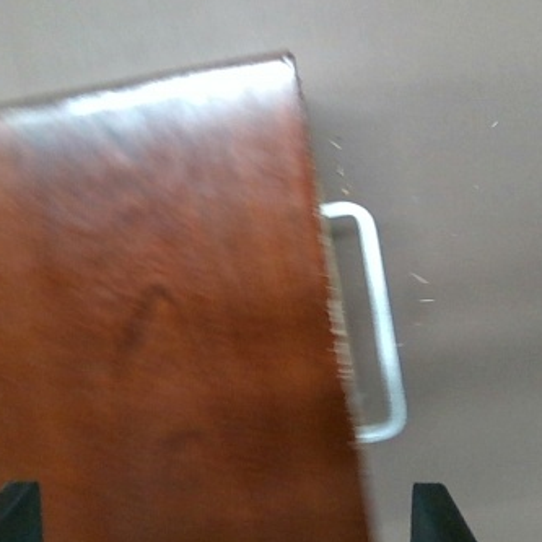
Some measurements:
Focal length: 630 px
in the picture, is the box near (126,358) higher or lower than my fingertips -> Higher.
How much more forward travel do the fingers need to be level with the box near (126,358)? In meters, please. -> Approximately 0.204 meters.
